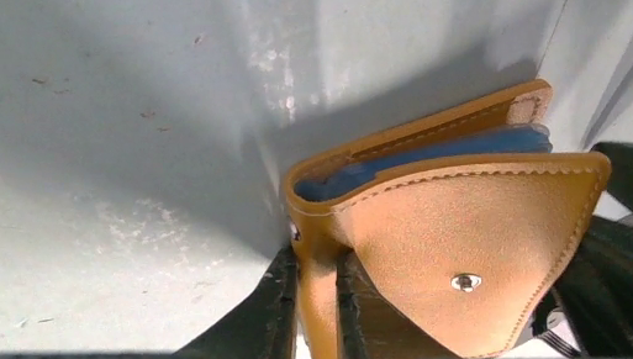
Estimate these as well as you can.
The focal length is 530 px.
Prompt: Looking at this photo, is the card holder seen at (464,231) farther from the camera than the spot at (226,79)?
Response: yes

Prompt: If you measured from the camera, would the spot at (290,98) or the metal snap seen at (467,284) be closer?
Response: the spot at (290,98)

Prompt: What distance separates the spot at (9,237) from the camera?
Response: roughly 10.2 cm

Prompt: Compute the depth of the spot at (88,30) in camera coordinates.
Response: roughly 7.8 cm

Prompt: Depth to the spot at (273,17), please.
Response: roughly 9.1 cm

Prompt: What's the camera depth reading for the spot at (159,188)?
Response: roughly 10.9 cm

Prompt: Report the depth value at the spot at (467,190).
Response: roughly 12.5 cm

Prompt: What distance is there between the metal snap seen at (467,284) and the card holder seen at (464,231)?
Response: roughly 2.2 cm

